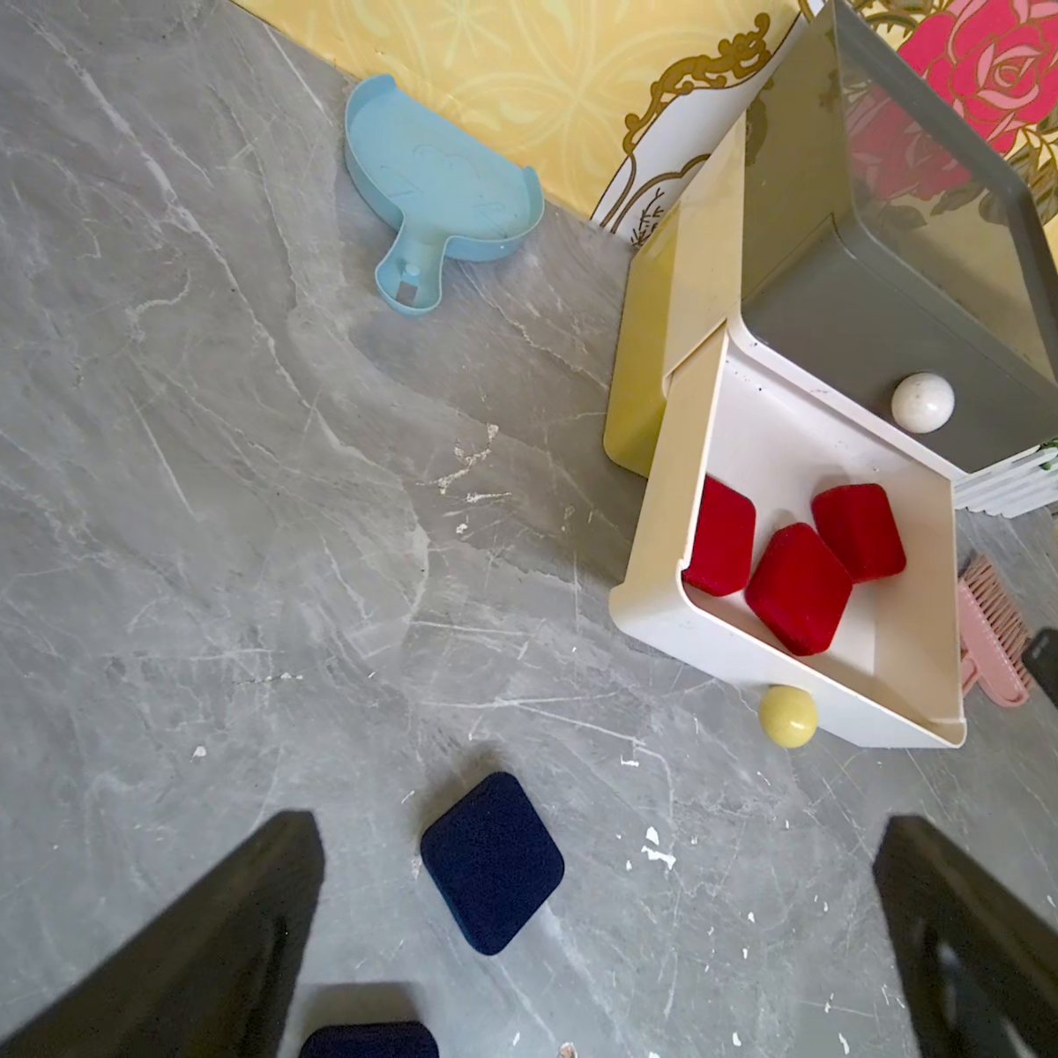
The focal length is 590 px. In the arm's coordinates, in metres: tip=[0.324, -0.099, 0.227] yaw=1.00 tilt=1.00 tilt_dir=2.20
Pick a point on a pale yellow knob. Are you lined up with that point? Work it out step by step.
Pale yellow knob: pixel (786, 707)
Going straight down, the gripper lands at: (349, 821)
Error right in the image ~ 0.179 m
Error up in the image ~ 0.047 m
Image right, in the arm's axes = (cos(yaw), sin(yaw)) = (cos(1.00), sin(1.00)) = (0.540, 0.841)
Image up, in the arm's axes = (-sin(yaw), cos(yaw)) = (-0.841, 0.540)
Move = error right * image right + error up * image up = 0.179 * (0.540, 0.841) + 0.047 * (-0.841, 0.540) = (0.057, 0.176) m
Goal = tip + move = (0.324, -0.099) + (0.057, 0.176) = (0.381, 0.077) m
Distance to move = sqrt(0.057**2 + 0.176**2) = 0.185 m
Lined up (within 0.02 m)? 0.185 >= 0.02, so no
